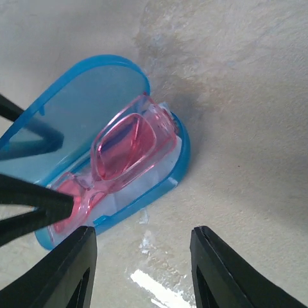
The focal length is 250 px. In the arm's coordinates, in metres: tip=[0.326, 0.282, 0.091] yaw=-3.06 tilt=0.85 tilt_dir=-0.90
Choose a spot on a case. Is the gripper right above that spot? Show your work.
Case: at (141, 204)
Spot straight below the gripper: (211, 227)
Offset right in the image ≈ -0.051 m
Offset up in the image ≈ 0.014 m
Image right, in the arm's axes = (cos(yaw), sin(yaw)) = (cos(-3.06), sin(-3.06)) = (-0.997, -0.082)
Image up, in the arm's axes = (-sin(yaw), cos(yaw)) = (0.082, -0.997)
Move = offset right · image right + offset up · image up = -0.051 · (-0.997, -0.082) + 0.014 · (0.082, -0.997) = (0.052, -0.010) m
Target = tip + move = (0.326, 0.282) + (0.052, -0.010) = (0.378, 0.272) m
Length of the move = √(0.052² + (-0.010)²) = 0.053 m
Lined up (within 0.02 m)? 0.053 ≥ 0.02, so no
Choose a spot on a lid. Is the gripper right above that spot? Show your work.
Lid: at (66, 128)
Spot straight below the gripper: (211, 227)
Offset right in the image ≈ -0.079 m
Offset up in the image ≈ 0.064 m
Image right, in the arm's axes = (cos(yaw), sin(yaw)) = (cos(-3.06), sin(-3.06)) = (-0.997, -0.082)
Image up, in the arm's axes = (-sin(yaw), cos(yaw)) = (0.082, -0.997)
Move = offset right · image right + offset up · image up = -0.079 · (-0.997, -0.082) + 0.064 · (0.082, -0.997) = (0.084, -0.057) m
Target = tip + move = (0.326, 0.282) + (0.084, -0.057) = (0.410, 0.225) m
Length of the move = √(0.084² + (-0.057)²) = 0.102 m
Lined up (within 0.02 m)? 0.102 ≥ 0.02, so no
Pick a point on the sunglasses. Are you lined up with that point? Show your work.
Sunglasses: at (130, 144)
Spot straight below the gripper: (211, 227)
Offset right in the image ≈ -0.043 m
Offset up in the image ≈ 0.053 m
Image right, in the arm's axes = (cos(yaw), sin(yaw)) = (cos(-3.06), sin(-3.06)) = (-0.997, -0.082)
Image up, in the arm's axes = (-sin(yaw), cos(yaw)) = (0.082, -0.997)
Move = offset right · image right + offset up · image up = -0.043 · (-0.997, -0.082) + 0.053 · (0.082, -0.997) = (0.047, -0.049) m
Target = tip + move = (0.326, 0.282) + (0.047, -0.049) = (0.373, 0.233) m
Length of the move = √(0.047² + (-0.049)²) = 0.068 m
Lined up (within 0.02 m)? 0.068 ≥ 0.02, so no
